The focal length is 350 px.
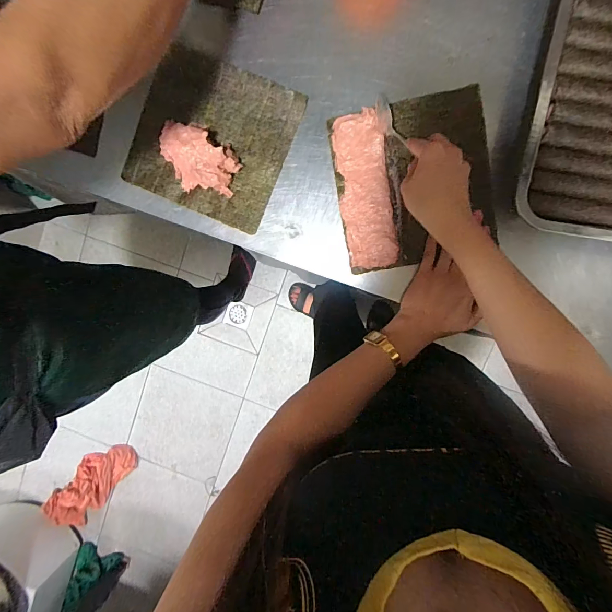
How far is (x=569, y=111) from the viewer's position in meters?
0.39

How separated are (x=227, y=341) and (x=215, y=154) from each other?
0.97 meters

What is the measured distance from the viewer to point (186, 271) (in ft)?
4.31

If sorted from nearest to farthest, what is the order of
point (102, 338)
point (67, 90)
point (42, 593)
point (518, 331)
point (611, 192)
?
point (67, 90) → point (518, 331) → point (611, 192) → point (102, 338) → point (42, 593)

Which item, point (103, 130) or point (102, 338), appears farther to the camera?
point (102, 338)

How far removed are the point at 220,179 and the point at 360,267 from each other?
0.21 metres

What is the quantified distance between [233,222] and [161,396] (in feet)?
3.70

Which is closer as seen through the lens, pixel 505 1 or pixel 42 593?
pixel 505 1

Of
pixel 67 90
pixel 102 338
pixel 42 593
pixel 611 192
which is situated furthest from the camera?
pixel 42 593

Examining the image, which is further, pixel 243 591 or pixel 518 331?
pixel 518 331

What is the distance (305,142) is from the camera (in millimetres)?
446

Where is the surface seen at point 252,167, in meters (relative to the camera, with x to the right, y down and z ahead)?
(-0.071, -0.182, 0.456)

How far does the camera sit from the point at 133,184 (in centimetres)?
47.1

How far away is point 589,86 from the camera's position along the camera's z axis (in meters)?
0.39

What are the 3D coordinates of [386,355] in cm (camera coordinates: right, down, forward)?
(9.3, 5.7, 40.1)

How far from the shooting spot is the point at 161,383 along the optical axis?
4.492 ft

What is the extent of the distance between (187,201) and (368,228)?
0.24m

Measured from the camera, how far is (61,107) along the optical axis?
25.3cm

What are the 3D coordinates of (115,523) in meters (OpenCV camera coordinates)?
(-0.804, 0.916, 1.459)

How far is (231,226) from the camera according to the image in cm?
46.6

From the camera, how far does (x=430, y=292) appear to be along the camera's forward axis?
43.2 centimetres

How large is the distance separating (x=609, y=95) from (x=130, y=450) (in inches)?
66.03

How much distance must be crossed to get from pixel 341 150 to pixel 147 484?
1.53 m
